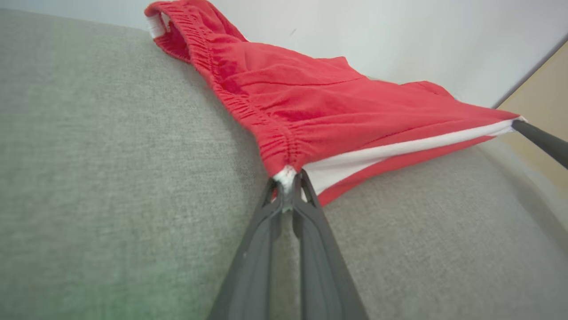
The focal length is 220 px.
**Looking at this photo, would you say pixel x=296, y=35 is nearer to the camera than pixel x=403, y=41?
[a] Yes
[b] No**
a

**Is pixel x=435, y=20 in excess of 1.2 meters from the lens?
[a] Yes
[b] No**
b

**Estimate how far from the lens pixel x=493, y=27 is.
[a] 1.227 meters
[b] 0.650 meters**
b

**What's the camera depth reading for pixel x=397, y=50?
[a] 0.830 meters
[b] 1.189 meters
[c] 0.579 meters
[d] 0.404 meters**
c

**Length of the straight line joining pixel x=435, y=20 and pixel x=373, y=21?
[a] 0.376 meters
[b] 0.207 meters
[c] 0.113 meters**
b

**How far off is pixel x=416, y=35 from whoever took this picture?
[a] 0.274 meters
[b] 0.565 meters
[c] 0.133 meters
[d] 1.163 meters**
b

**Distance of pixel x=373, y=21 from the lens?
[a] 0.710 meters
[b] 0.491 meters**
b

